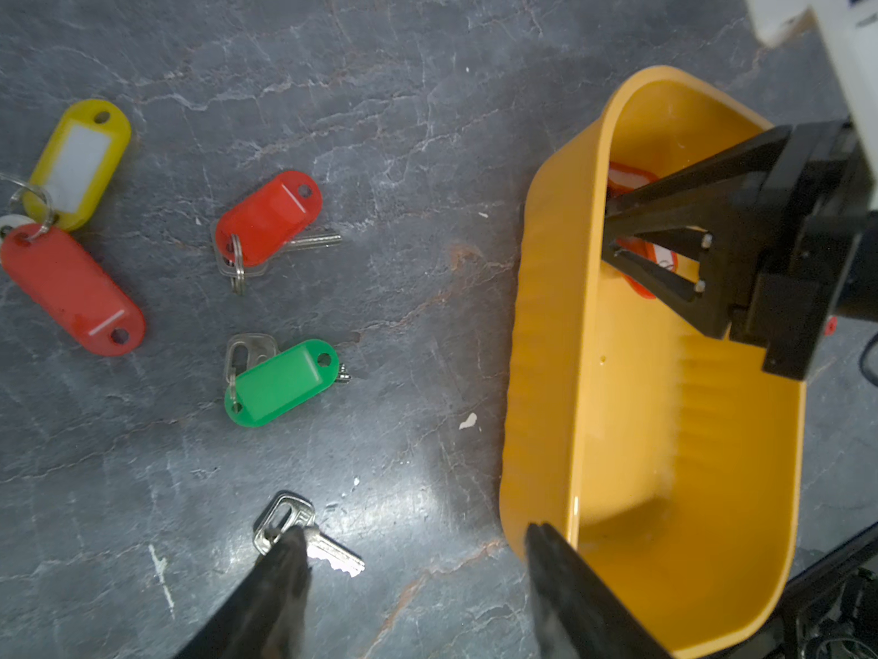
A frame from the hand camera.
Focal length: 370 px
Nudging the red-tagged key at (50, 264) so it sits further from the image's vertical centre line means moving it which way, right or left?
(A) left (B) right
A
Want the red-tagged key at (50, 264) closer to the image centre? Push it from which side, left or right?
(A) left (B) right
A
